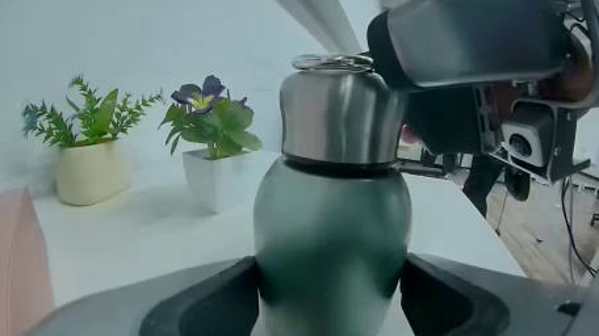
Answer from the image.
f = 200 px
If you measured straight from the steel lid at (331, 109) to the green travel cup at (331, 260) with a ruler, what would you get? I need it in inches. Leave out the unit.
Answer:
1.8
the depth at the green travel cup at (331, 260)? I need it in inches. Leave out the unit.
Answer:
2.3
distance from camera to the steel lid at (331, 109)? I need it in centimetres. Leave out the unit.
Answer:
5.7
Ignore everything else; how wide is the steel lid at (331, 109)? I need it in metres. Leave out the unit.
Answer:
0.042
